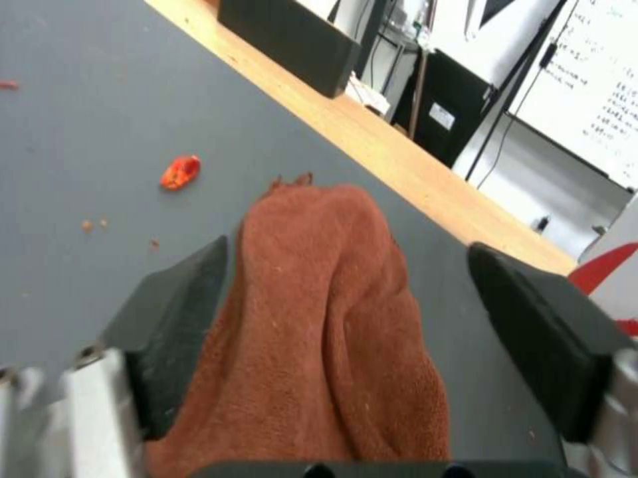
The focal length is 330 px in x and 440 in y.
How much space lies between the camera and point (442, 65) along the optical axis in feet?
7.253

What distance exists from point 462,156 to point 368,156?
7.410 feet

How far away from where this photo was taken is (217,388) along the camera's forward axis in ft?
0.394

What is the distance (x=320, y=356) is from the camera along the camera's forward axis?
0.142 meters

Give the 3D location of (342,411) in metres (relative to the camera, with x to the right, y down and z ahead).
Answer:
(0.009, 0.053, 0.132)

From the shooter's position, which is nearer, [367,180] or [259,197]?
[259,197]

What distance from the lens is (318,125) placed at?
420 mm

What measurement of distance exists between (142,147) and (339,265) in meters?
0.156

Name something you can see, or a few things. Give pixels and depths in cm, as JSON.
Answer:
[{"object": "towel", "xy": [332, 331], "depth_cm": 15.0}]

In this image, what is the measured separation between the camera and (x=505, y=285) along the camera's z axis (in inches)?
4.18

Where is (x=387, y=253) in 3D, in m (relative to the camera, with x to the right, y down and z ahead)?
(0.042, 0.006, 0.205)

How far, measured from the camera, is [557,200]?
2303mm

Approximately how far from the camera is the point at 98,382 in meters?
0.065

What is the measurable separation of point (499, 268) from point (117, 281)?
0.163 m

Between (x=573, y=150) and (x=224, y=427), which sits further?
(x=573, y=150)

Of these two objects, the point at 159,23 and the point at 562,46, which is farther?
the point at 562,46

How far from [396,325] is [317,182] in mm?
163

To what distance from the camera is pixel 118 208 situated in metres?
0.181
